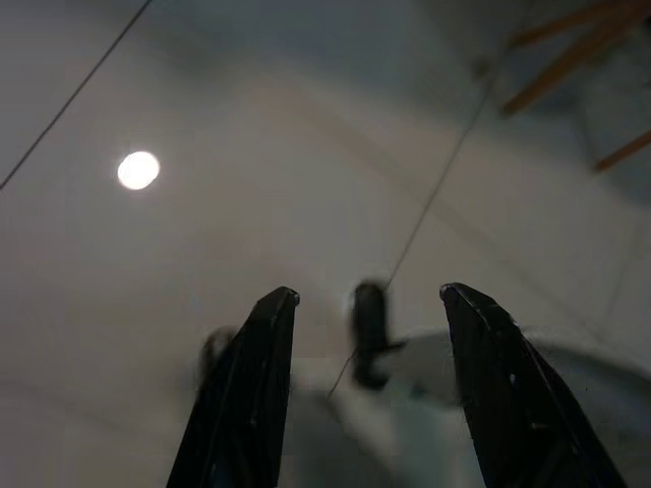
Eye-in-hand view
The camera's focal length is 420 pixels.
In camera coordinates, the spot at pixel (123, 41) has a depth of 0.67 metres.
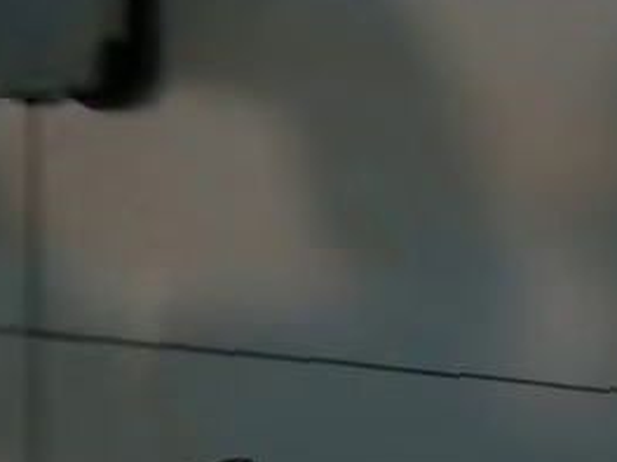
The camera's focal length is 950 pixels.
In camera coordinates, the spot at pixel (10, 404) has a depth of 0.69 metres.
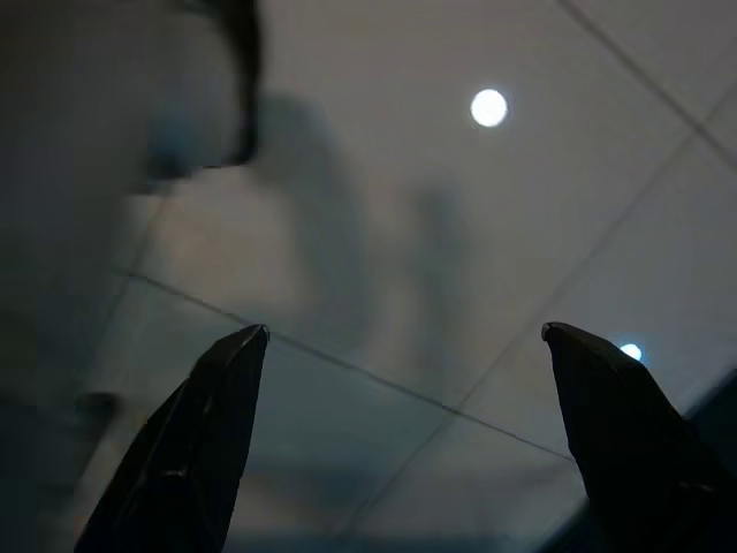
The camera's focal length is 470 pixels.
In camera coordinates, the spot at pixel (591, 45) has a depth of 0.59 metres.
